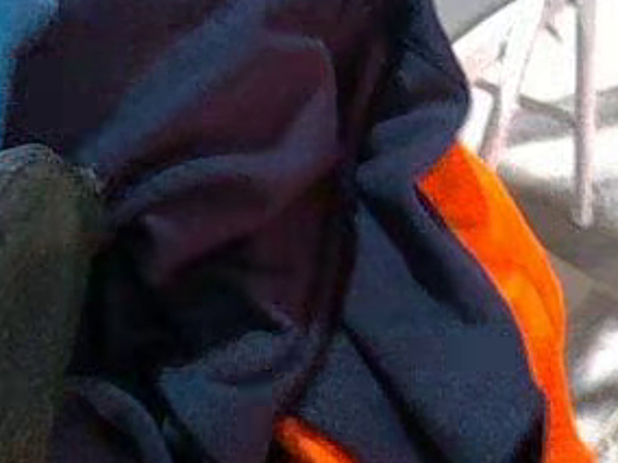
> Estimate how far from the lens the point at (310, 327) is. [meters] Format: JSON
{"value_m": 0.226}
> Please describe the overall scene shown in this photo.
The photo is a blurry close-up dominated by folds of dark fabric. Bright orange material is visible beside and beneath the dark cloth, and a greenish-brown object appears at the left edge. Pale, slender bars stand against a brightly lit background at the upper right.
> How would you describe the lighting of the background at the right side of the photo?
The background at the right is brightly lit, with pale areas and some greyish shadow.
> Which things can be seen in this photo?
Dark folded fabric, bright orange material, a greenish-brown object at the left edge, a patch of blue at the upper left and pale slender bars are visible.
